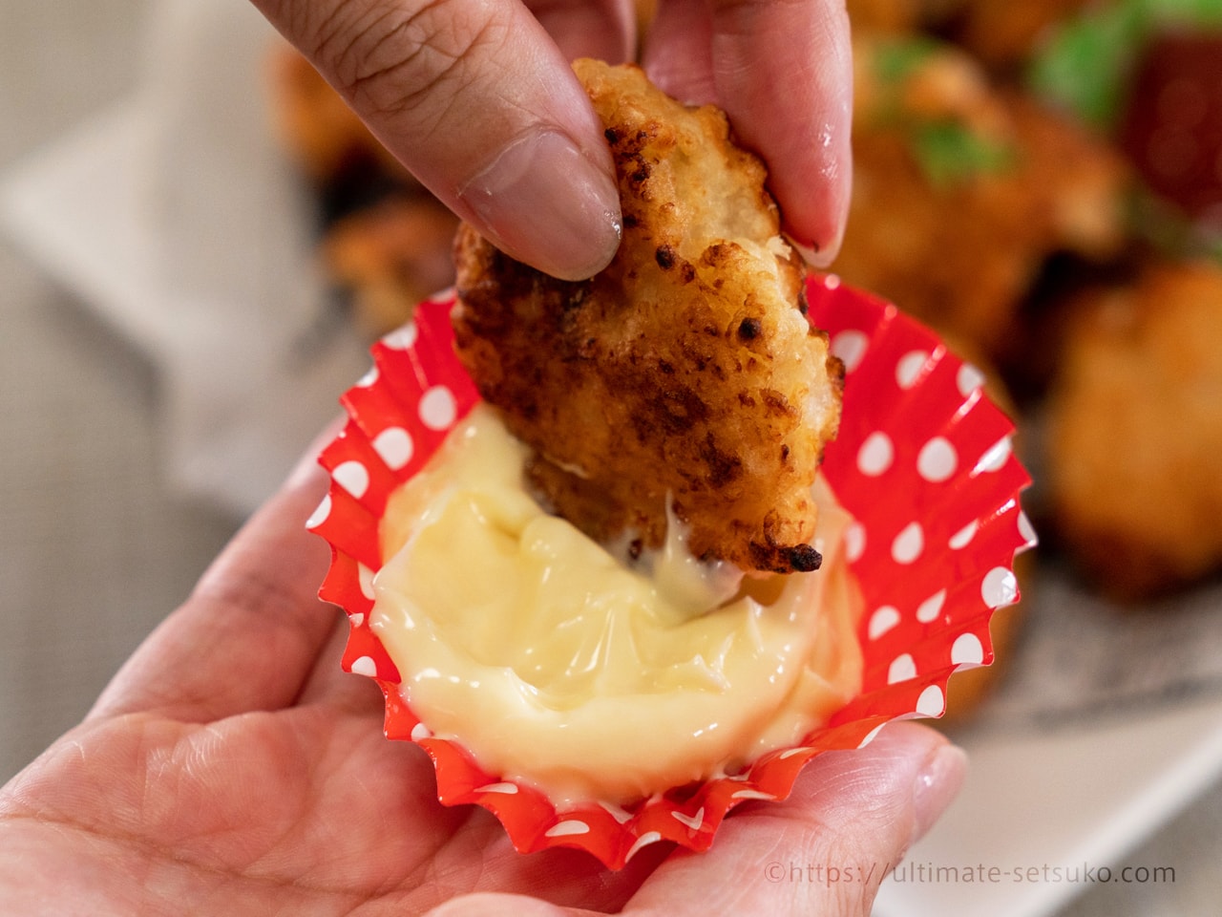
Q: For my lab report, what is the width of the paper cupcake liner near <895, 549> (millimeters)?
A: 73 millimeters
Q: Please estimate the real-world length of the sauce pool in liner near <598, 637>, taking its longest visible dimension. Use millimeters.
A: Probably 47 millimeters.
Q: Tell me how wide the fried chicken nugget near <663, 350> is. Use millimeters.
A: 32 millimeters wide.
